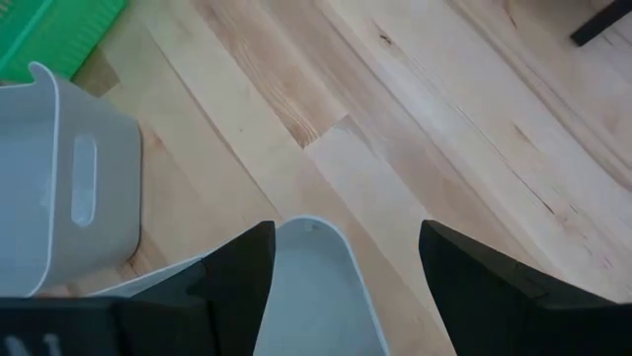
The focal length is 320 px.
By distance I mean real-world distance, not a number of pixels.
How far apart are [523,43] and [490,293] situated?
0.756ft

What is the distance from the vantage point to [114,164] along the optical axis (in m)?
0.226

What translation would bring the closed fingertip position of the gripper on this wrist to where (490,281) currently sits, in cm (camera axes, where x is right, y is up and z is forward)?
(2.6, -0.3, -4.1)

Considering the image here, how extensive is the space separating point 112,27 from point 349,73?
219 millimetres

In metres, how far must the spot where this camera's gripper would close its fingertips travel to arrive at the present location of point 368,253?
0.127

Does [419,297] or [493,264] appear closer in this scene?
[493,264]

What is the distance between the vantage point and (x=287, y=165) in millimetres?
246

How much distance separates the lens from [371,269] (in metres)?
0.228

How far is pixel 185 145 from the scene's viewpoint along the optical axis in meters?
0.260

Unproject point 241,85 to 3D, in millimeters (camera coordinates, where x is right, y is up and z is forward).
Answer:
(-65, 77, 258)

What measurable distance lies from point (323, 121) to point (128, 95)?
0.566 ft

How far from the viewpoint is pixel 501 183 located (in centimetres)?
22.2

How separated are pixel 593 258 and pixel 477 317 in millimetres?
197

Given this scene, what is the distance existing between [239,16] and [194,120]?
0.311ft

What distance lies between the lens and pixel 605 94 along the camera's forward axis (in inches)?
8.56

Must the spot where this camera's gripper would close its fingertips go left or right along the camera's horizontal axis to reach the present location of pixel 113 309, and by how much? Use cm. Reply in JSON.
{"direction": "left", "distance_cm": 3.4}

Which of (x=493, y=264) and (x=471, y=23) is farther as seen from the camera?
(x=471, y=23)

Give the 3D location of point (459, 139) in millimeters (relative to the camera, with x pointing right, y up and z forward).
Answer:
(99, 29, 229)

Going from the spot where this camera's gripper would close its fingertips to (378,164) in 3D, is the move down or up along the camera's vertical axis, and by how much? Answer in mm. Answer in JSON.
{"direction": "up", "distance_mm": 30}

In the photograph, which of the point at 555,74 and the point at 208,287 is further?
the point at 555,74

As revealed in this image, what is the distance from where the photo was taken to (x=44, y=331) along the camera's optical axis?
35mm

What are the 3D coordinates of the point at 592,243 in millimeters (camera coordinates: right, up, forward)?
(180, -42, 209)

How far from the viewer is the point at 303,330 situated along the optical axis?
230 millimetres

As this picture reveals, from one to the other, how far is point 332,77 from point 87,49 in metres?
0.210

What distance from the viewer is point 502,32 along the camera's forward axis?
0.232 m
